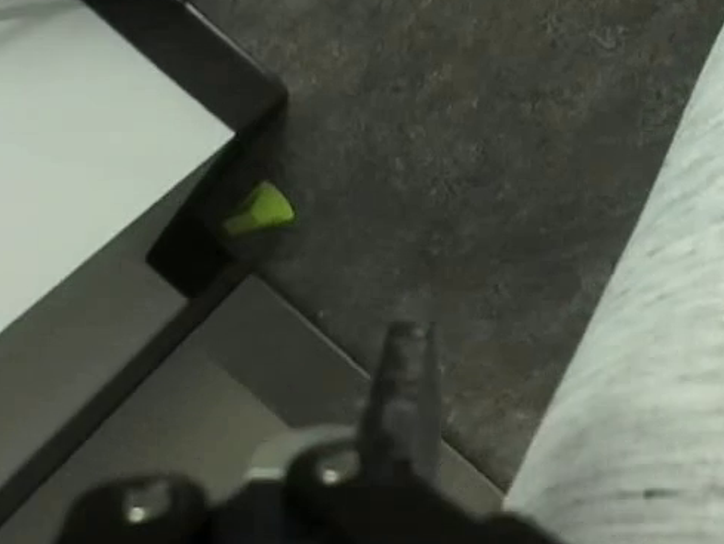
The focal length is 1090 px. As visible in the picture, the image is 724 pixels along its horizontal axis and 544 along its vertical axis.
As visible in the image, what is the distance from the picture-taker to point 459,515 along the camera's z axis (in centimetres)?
10.3

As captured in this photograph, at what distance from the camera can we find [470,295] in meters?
1.922

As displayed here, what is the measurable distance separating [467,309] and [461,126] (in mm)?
368

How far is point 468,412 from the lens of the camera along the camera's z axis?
6.886 feet

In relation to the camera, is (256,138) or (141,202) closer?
(141,202)

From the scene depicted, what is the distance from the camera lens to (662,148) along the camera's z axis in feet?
5.136

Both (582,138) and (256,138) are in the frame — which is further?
(256,138)

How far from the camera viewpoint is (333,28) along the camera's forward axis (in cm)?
174.6

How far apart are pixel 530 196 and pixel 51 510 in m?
0.880

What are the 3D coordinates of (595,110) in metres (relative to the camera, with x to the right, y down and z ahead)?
(0.350, -0.242, 1.589)

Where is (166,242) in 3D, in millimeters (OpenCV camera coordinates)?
(-358, -58, 2106)

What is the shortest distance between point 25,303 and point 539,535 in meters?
1.422

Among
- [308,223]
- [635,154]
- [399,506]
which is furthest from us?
[308,223]

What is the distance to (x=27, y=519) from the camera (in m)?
1.735

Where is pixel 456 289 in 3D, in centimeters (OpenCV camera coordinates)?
(17.0, 3.1, 193.3)

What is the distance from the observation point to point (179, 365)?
1.991m

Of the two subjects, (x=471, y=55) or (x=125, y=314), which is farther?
(x=125, y=314)

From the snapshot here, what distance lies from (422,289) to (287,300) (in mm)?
315

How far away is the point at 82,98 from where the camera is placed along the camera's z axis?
165.4 centimetres

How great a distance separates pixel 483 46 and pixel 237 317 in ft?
2.488

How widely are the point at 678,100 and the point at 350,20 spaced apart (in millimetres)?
538

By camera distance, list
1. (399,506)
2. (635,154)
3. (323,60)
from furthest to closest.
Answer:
(323,60) > (635,154) > (399,506)

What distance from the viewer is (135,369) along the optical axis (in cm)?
193.9
